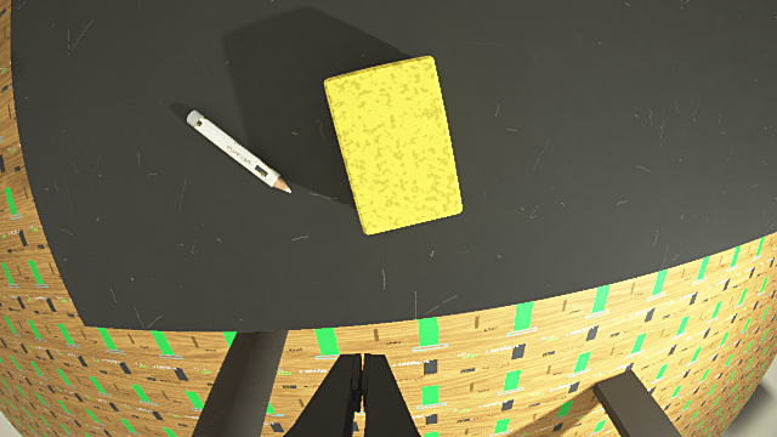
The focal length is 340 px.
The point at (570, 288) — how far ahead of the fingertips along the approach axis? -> 15.6 cm
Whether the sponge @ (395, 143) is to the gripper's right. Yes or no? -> Yes
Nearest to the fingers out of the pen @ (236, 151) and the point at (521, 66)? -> The pen @ (236, 151)
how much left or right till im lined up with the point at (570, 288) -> Right: 17.5 cm
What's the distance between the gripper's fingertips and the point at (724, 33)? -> 44.1 cm
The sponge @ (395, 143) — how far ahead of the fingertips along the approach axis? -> 11.0 cm
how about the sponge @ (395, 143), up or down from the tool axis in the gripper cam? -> Up
